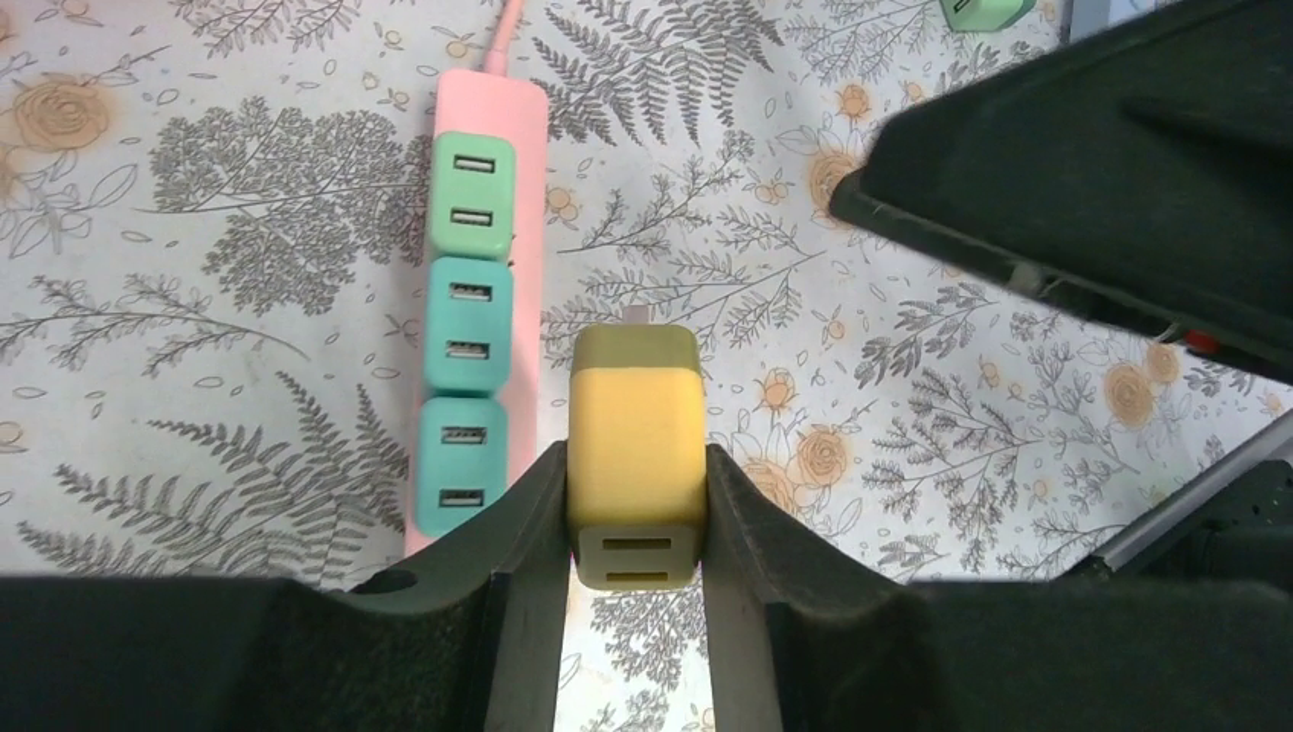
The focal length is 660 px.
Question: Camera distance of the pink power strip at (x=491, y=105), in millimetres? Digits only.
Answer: 260

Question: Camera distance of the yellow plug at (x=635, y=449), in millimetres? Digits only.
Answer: 121

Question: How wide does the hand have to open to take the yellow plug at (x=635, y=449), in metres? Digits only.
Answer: 0.025

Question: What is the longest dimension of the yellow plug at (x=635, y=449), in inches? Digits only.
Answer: 2.1

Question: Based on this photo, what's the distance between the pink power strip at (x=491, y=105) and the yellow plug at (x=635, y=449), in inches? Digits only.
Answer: 7.6

